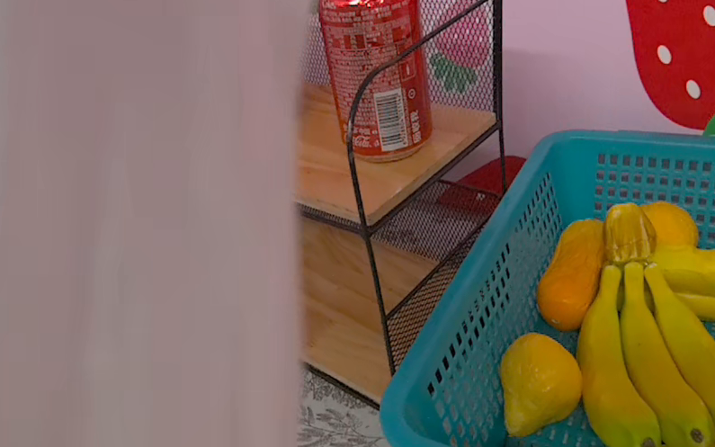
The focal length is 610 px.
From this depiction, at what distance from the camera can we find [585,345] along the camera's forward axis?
1.402 feet

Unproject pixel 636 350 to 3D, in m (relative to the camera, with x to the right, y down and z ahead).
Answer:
(0.197, 0.083, 0.410)

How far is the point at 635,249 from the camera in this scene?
43.0 cm

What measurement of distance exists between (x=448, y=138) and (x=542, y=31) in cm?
18.9

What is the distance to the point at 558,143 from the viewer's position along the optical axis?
528 millimetres

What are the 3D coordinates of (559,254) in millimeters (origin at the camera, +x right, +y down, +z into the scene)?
(171, 24, 496)

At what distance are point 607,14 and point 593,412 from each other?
0.318m

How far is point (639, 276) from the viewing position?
0.431 metres

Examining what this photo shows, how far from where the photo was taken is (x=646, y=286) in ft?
1.432

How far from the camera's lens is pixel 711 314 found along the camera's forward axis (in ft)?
1.434

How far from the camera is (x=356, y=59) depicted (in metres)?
0.375

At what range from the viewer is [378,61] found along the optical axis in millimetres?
373

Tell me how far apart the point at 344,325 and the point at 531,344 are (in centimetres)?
17.9

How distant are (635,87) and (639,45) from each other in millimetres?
36

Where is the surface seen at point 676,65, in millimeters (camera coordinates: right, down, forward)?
(269, -124, 488)

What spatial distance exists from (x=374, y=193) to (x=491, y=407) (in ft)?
0.525

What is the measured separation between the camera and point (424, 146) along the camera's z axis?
1.394ft
